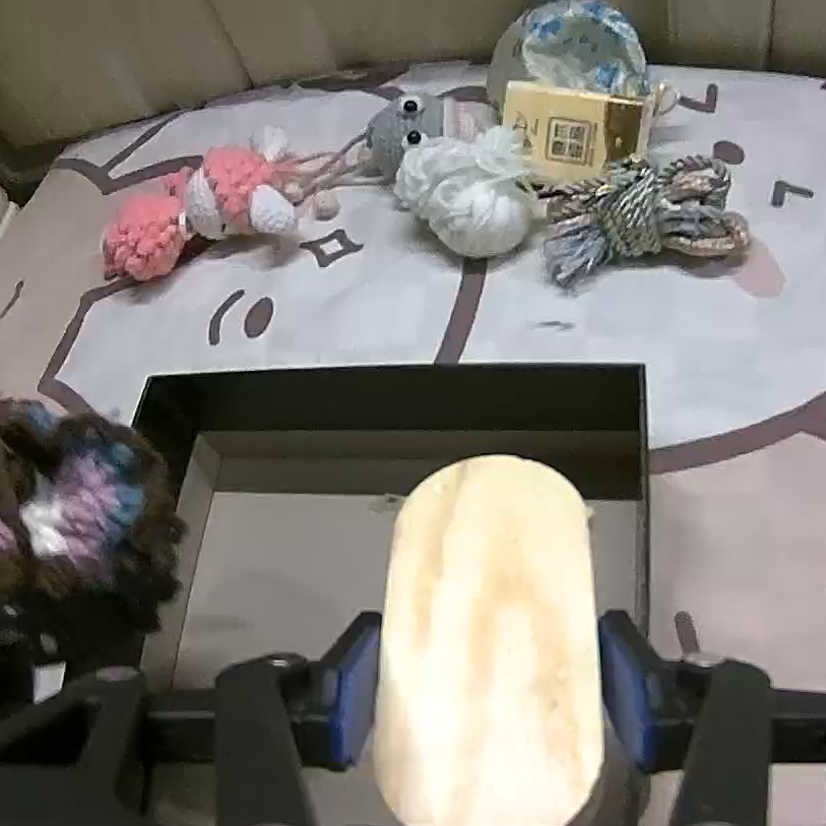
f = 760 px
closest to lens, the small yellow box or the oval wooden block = the oval wooden block
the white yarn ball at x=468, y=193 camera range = 14 in
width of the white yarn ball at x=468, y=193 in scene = 2 in
